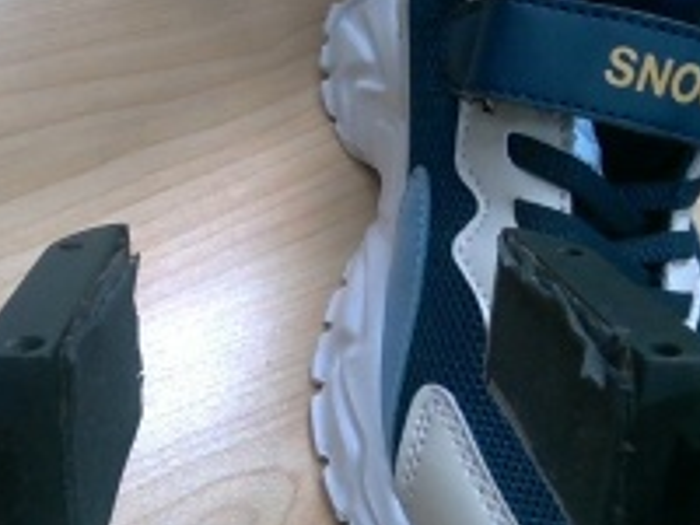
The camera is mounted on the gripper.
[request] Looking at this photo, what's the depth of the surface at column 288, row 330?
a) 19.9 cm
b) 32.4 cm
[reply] a)
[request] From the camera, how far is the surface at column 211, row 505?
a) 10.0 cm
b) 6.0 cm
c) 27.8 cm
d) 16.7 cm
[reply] d)
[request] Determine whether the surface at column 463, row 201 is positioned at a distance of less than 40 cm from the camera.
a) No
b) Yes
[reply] b)
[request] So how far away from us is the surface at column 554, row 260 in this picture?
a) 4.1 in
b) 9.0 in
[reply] a)
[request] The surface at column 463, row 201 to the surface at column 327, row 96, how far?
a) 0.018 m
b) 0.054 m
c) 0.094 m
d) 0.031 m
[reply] c)
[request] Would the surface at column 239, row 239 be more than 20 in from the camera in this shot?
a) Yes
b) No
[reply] b)
